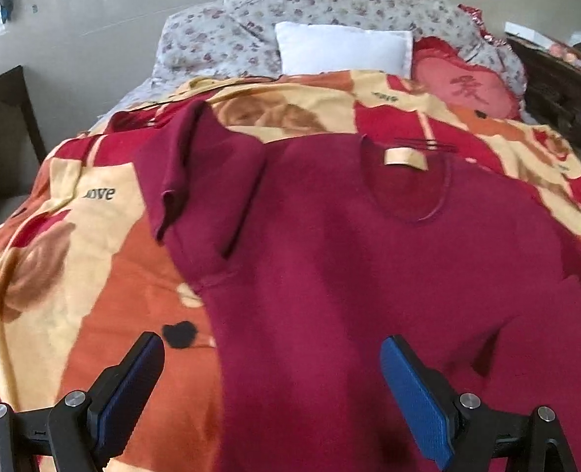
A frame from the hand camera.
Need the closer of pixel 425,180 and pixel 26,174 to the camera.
Of the two, pixel 425,180 and pixel 26,174, the one nearest the camera is pixel 425,180.
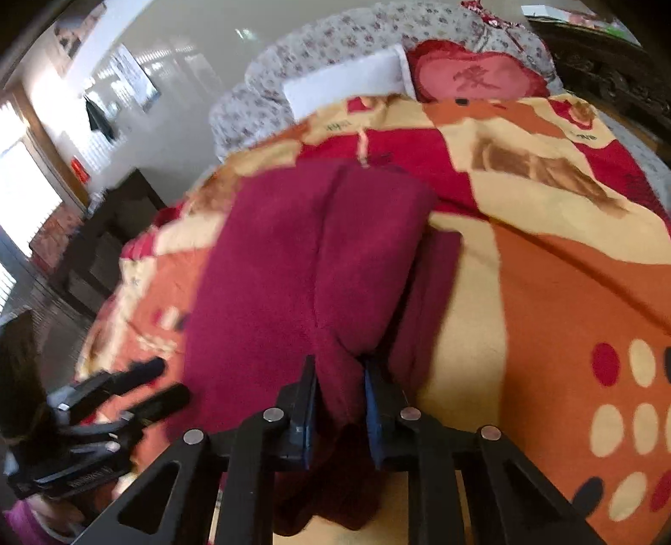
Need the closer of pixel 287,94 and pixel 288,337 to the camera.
Of the two, pixel 287,94 and pixel 288,337, the one nearest the camera is pixel 288,337.
